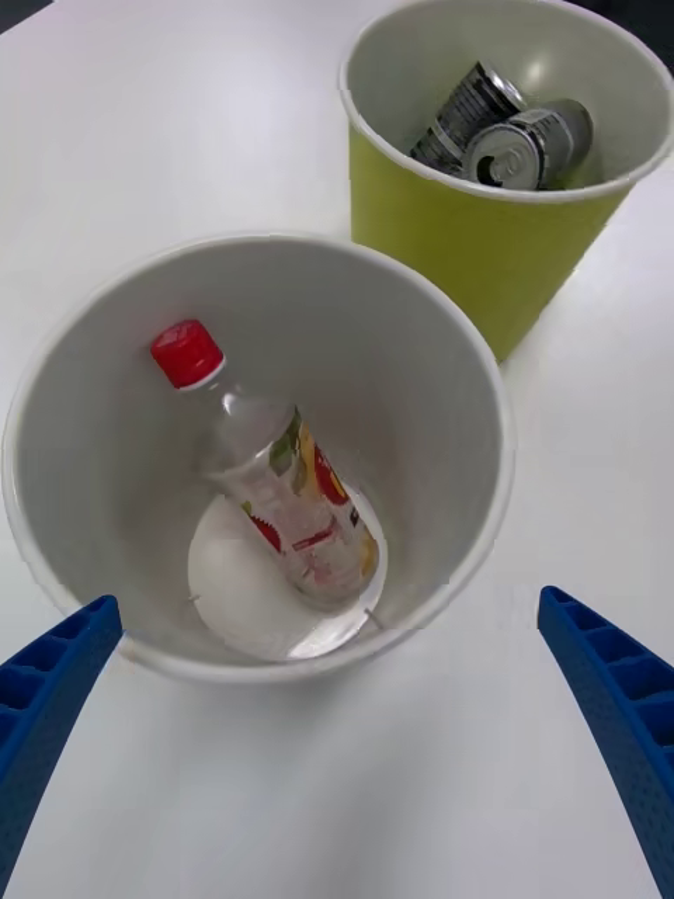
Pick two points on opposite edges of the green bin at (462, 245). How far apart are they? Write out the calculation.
Physical size: about 19.8 cm
Edge pixels: (359, 35), (603, 227)
Apparent size = sqrt((603 - 359)^2 + (227 - 35)^2) = 310 px
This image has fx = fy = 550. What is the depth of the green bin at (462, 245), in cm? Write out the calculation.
Depth = focal length * physical size / apparent size = 550 * 19.8 / 310 = 35.1 cm
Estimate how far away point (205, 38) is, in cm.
71.0
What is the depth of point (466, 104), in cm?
39.4
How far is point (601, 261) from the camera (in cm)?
56.7
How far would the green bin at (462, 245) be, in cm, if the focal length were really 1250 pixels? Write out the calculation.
Depth = focal length * physical size / apparent size = 1250 * 19.8 / 310 = 79.8 cm
